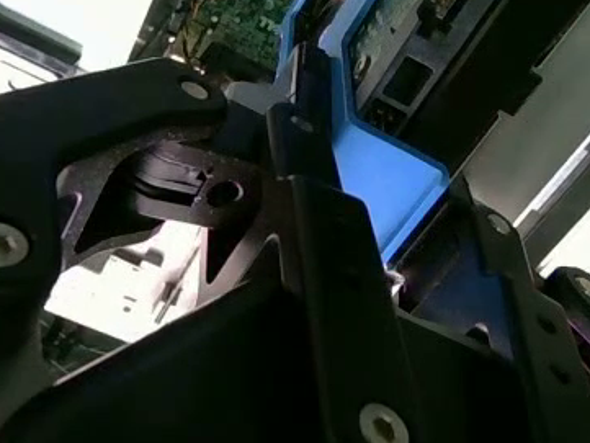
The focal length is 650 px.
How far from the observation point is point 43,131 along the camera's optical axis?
0.085 metres

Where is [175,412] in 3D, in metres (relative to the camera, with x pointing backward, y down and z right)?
(-0.068, 0.019, -0.012)

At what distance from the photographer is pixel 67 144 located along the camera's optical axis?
3.34 inches

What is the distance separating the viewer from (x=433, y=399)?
0.082 metres

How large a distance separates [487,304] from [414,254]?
3.1 centimetres

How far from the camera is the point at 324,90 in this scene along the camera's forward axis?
139 millimetres

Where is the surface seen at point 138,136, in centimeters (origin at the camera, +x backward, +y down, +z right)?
(-9.4, -1.2, -2.3)

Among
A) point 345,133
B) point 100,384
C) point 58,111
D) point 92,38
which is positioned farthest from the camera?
point 92,38

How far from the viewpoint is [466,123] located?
12.9 cm

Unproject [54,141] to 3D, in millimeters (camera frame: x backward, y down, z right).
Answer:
(-84, -11, -31)

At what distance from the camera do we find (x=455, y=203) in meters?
0.132

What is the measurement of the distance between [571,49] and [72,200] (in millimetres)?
420

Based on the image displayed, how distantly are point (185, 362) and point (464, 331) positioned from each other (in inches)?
2.16

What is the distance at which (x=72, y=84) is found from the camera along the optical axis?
0.312 feet

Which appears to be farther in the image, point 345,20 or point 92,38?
point 92,38

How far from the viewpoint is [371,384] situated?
7.2 cm

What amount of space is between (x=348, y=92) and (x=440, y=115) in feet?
0.067

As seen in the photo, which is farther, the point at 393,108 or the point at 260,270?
the point at 393,108

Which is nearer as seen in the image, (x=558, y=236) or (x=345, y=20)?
(x=345, y=20)

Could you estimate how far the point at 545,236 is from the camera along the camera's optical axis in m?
0.365

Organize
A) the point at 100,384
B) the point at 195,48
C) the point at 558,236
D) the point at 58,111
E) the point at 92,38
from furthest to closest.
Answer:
the point at 195,48 → the point at 558,236 → the point at 92,38 → the point at 58,111 → the point at 100,384

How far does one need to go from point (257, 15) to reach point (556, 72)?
0.704 feet
